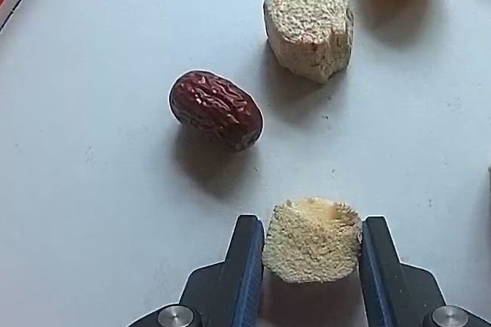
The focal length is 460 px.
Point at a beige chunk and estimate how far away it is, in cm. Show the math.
Location: (312, 240)
Opposite edges: (306, 282), (318, 198)
Apparent size = sqrt((318 - 306)^2 + (282 - 198)^2) = 85 px
Physical size: about 2.3 cm
Distance = focal length * physical size / apparent size = 460 * 2.3 / 85 = 12.4 cm
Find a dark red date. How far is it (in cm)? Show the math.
Location: (203, 101)
Opposite edges: (174, 83), (260, 134)
Apparent size = sqrt((260 - 174)^2 + (134 - 83)^2) = 100 px
Physical size: about 2.8 cm
Distance = focal length * physical size / apparent size = 460 * 2.8 / 100 = 12.9 cm
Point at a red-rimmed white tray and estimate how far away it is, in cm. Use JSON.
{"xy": [32, 192], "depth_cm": 13.2}
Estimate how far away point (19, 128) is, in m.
0.138
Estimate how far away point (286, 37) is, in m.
0.131
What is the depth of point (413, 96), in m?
0.150
